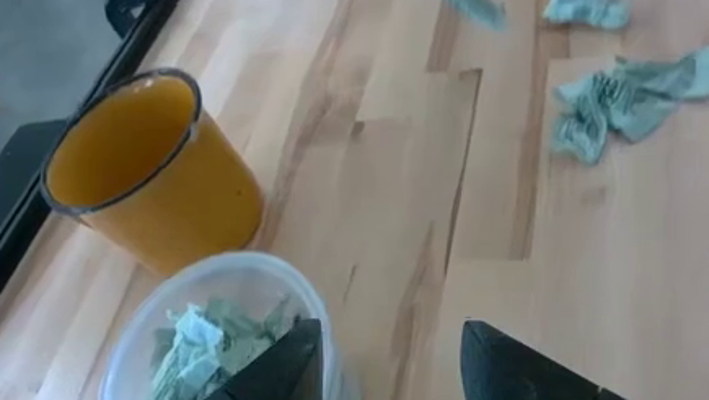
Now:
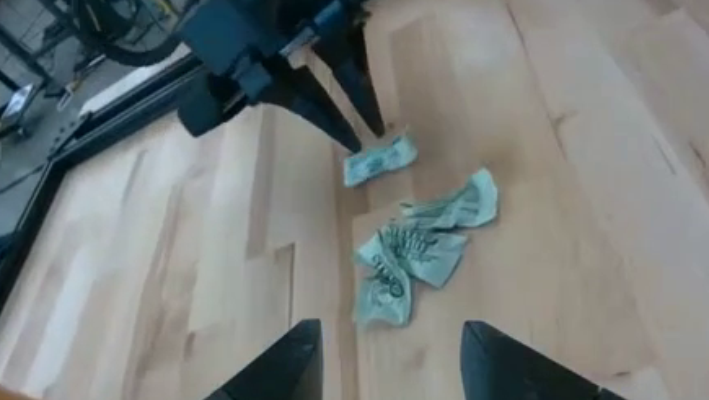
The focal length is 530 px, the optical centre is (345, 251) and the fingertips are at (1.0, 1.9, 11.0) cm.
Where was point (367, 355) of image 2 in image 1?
[549, 177]
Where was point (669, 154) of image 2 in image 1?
out of view
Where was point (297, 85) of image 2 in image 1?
out of view
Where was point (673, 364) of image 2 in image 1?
out of view
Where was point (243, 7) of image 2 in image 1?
out of view
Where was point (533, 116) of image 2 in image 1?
out of view
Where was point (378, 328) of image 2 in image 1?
[565, 160]
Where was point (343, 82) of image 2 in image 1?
out of view
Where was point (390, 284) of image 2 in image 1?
[586, 125]
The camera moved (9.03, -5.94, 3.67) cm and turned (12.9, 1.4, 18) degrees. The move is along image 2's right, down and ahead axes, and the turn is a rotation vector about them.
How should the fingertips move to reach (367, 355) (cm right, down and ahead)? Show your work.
In image 1: (549, 177)
Lens distortion: small
Without the rotation = (549, 177) rotated by (-12.9, -1.4, -18) degrees = (517, 239)
Parallax in x = 517 - 367 = 150 px
Pixels from centre = 517 - 345 = 172 px
Depth = (focal length * move right - pixels from centre * move ahead) / parallax = (530 * 9.03 - 172 * 3.67) / 150 = (4785.9 - 631.24) / 150 = 4154.66 / 150 = 27.7 cm
Right of the camera = (x - centre x) * depth / focal length = (367 - 345) * 27.7 / 530 = 1.1 cm
Down from the camera = (y - centre y) * depth / focal length = (355 - 251) * 27.7 / 530 = 5.4 cm
From the fingertips = (right, down, depth) - fingertips = (1.1, 5.4, 27.7) - (1.0, 1.9, 11.0) = (0.1, 3.5, 16.7) cm
Would the fingertips close on that exact spot? no
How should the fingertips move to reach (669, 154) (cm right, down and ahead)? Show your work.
In image 1: out of view, so can't triangulate
Estimated depth: about 25.3 cm
Right of the camera: about 15.6 cm
Down from the camera: about -4.7 cm
From the fingertips = (right, down, depth) - fingertips = (15.6, -4.7, 25.3) - (1.0, 1.9, 11.0) = (14.6, -6.6, 14.3) cm
Would the fingertips close on that exact spot? no
